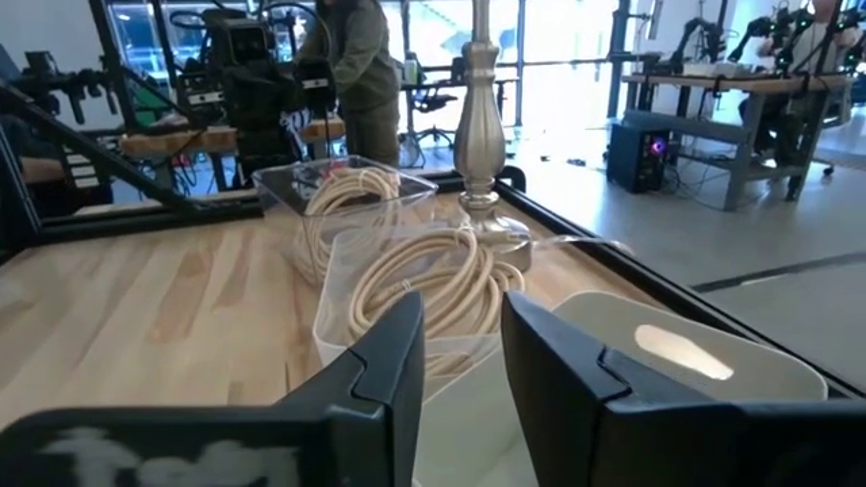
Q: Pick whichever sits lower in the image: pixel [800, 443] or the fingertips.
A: pixel [800, 443]
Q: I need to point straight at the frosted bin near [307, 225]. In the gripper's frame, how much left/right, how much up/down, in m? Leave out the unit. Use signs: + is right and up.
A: (-0.133, -0.081)
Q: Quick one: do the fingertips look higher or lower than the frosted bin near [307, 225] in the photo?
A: lower
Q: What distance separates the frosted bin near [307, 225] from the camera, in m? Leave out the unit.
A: 0.436
